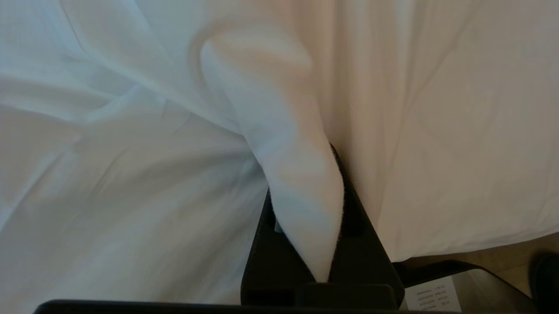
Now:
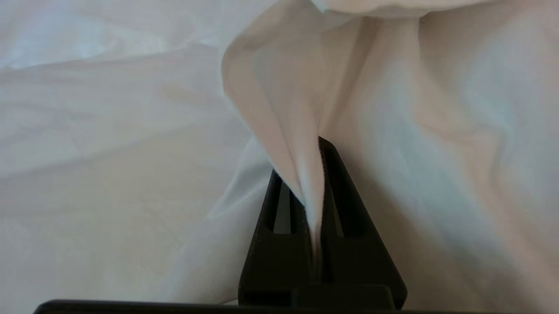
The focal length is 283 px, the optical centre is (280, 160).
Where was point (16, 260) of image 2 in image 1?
out of view
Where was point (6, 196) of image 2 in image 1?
out of view
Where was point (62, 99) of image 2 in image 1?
out of view
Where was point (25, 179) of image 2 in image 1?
out of view
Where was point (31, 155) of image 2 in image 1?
out of view
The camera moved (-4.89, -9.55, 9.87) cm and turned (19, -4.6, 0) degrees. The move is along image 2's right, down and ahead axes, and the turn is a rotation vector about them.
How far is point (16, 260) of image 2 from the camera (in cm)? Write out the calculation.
Match in image 1: out of view, so can't triangulate
Depth by eye ≈ 11.8 cm
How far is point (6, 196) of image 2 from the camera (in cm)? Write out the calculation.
Match in image 1: out of view, so can't triangulate
Depth by eye ≈ 13.1 cm
